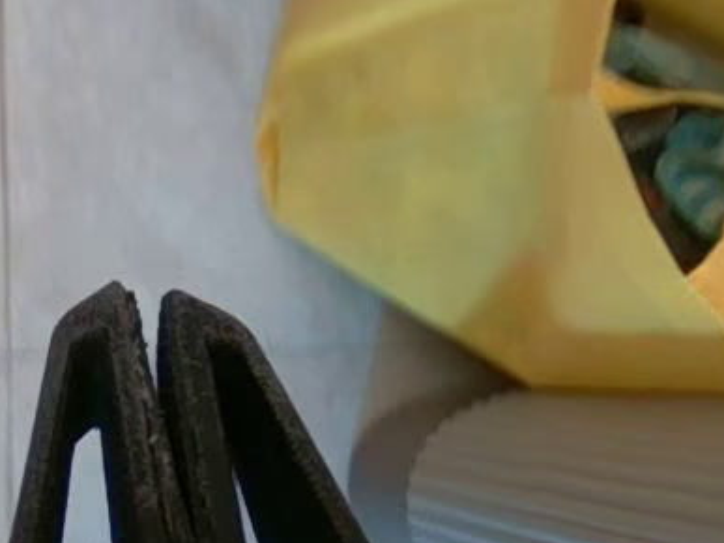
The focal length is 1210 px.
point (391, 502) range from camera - 28in
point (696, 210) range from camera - 24in
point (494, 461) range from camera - 24in
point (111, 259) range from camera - 28in
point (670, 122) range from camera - 24in
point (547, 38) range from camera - 22in
